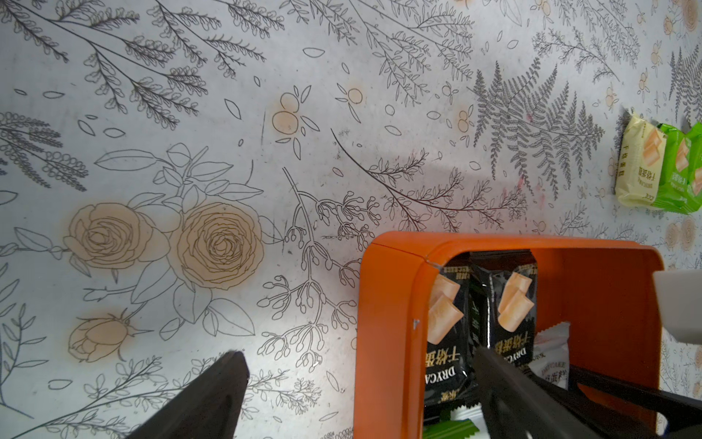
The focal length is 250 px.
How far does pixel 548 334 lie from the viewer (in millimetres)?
200

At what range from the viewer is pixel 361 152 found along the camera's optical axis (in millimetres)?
142

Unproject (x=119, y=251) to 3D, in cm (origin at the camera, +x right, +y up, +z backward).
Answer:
(-9.9, -1.2, -10.4)

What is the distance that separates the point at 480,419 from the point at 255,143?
0.182m

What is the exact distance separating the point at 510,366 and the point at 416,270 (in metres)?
0.041

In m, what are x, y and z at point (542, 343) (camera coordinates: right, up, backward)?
(0.148, -0.091, -0.192)

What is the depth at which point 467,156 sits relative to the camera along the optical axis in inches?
6.67

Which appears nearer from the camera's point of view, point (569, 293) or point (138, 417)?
point (138, 417)

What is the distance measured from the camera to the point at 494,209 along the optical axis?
18.0cm

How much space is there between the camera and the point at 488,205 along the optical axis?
17.8 centimetres

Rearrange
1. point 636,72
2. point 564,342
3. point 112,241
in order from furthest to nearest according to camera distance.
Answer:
point 636,72 → point 564,342 → point 112,241

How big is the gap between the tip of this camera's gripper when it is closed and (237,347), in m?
0.064

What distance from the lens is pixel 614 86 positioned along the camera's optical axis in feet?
0.751

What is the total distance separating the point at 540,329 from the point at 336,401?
17.2cm

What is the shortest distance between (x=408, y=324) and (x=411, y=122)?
112 mm

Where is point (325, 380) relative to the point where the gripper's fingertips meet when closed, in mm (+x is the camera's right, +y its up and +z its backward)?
(-16, -34, -43)

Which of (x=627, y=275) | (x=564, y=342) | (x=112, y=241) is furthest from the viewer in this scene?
(x=564, y=342)

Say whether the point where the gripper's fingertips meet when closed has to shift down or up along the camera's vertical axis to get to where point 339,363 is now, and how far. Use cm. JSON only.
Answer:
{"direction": "down", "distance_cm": 2.6}

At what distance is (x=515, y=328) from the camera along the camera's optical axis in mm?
144

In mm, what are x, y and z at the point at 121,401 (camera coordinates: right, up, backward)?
(-100, -73, -106)

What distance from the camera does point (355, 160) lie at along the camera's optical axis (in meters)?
0.141

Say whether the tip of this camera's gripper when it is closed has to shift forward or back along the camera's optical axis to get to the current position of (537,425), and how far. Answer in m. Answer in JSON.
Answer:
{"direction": "back", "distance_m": 0.032}

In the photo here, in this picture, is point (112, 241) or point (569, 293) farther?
point (569, 293)

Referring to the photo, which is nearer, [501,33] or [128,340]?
[128,340]

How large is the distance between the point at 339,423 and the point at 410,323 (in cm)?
9.3

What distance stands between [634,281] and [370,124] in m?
0.201

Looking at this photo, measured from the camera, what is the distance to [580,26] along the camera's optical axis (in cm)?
20.8
